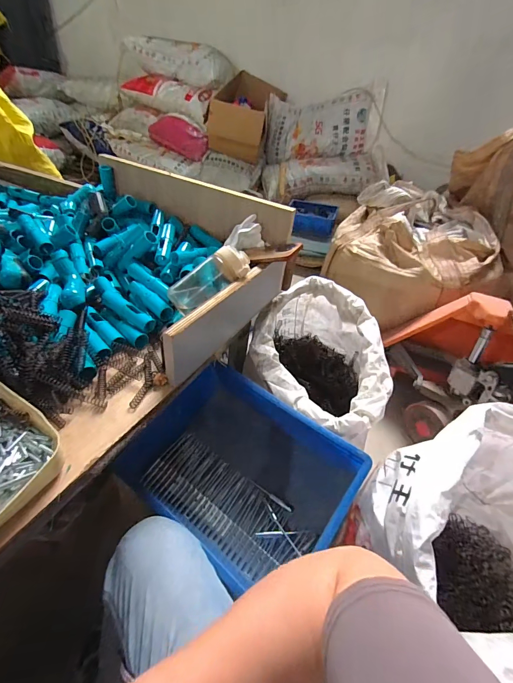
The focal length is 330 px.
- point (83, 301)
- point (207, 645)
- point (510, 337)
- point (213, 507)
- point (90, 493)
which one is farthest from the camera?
point (510, 337)

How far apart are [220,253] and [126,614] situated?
0.562 m

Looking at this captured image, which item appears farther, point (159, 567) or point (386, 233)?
point (386, 233)

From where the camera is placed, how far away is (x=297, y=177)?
238.2 centimetres

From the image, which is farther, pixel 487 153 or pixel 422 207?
pixel 422 207

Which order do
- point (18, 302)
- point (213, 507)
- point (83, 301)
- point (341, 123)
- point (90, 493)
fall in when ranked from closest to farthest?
point (18, 302), point (83, 301), point (213, 507), point (90, 493), point (341, 123)

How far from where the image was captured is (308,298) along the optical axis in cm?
95.3

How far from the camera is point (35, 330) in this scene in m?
0.506

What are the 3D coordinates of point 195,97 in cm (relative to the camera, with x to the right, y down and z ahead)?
(-42.9, -173.2, 236.9)

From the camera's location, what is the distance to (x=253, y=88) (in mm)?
2277

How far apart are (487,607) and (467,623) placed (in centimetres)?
5.5

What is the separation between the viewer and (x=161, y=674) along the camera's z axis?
231mm

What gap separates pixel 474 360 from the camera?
104.8 cm

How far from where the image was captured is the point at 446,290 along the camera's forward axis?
117.6 cm

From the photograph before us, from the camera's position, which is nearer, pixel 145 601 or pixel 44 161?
pixel 145 601

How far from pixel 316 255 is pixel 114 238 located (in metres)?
1.470

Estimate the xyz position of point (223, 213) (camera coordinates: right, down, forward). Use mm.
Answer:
(-75, -288, 750)

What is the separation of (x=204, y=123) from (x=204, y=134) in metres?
0.116

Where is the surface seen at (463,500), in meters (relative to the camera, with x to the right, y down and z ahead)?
(0.493, 0.379, 0.798)

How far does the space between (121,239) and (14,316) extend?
32.2 centimetres

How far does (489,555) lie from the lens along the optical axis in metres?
0.753

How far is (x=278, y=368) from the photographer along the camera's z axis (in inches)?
27.75

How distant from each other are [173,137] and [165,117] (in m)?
0.141
